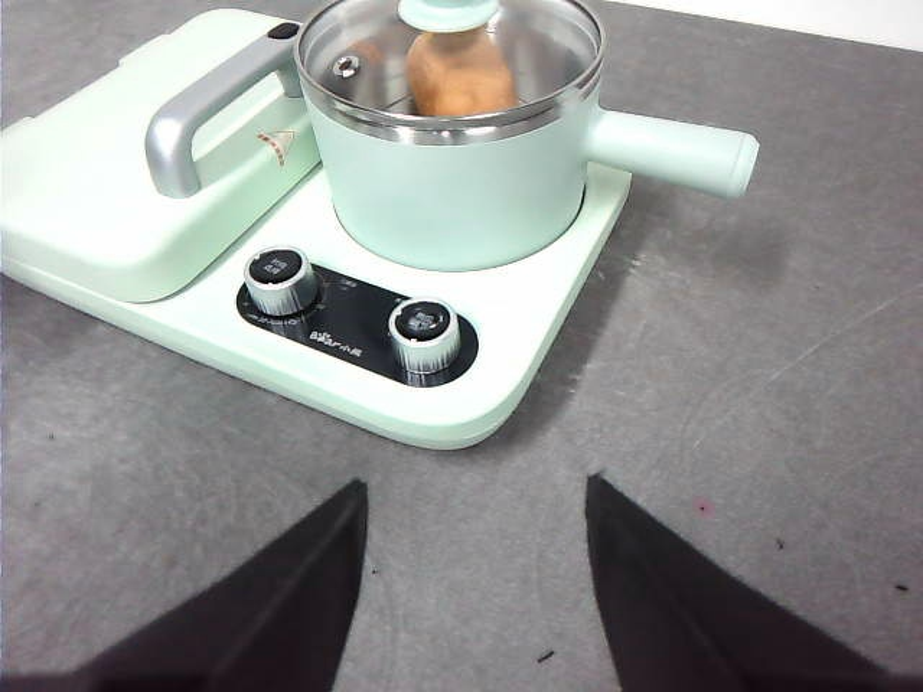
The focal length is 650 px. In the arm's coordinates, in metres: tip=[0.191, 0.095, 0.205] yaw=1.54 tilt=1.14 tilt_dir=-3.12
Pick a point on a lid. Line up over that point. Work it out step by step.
Lid: pixel (354, 42)
Spot straight below the gripper: below the image
Error right in the image ≈ -0.071 m
Error up in the image ≈ 0.305 m
Image right, in the arm's axes = (cos(yaw), sin(yaw)) = (cos(1.54), sin(1.54)) = (0.031, 1.000)
Image up, in the arm's axes = (-sin(yaw), cos(yaw)) = (-1.000, 0.031)
Move = error right · image right + error up · image up = -0.071 · (0.031, 1.000) + 0.305 · (-1.000, 0.031) = (-0.307, -0.062) m
Goal = tip + move = (0.191, 0.095) + (-0.307, -0.062) = (-0.116, 0.033) m
Distance to move = √((-0.307)² + (-0.062)²) = 0.313 m
Already lined up (within 0.02 m)? 0.313 ≥ 0.02, so no
